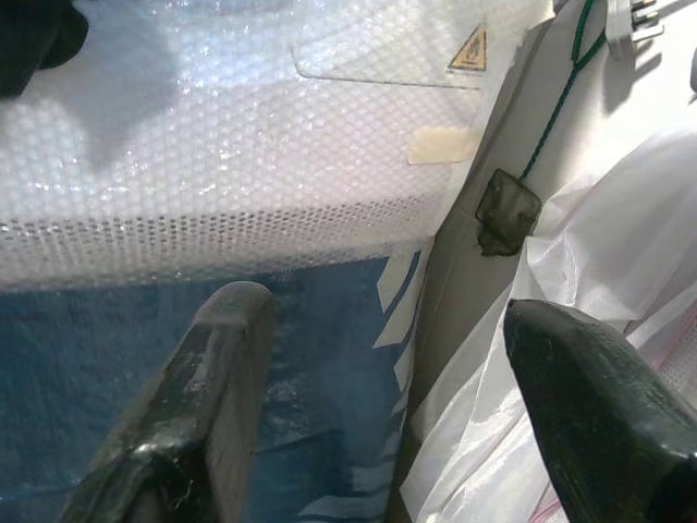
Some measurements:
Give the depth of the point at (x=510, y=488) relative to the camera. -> In camera coordinates, the point at (x=510, y=488) has a depth of 19.7 inches.
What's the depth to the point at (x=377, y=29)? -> The camera sees the point at (x=377, y=29) at a depth of 12.5 inches.
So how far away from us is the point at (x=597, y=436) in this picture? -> The point at (x=597, y=436) sits 2.6 inches from the camera.
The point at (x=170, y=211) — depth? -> The picture puts the point at (x=170, y=211) at a depth of 12.7 inches.
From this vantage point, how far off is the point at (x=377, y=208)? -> The picture puts the point at (x=377, y=208) at a depth of 16.9 inches.
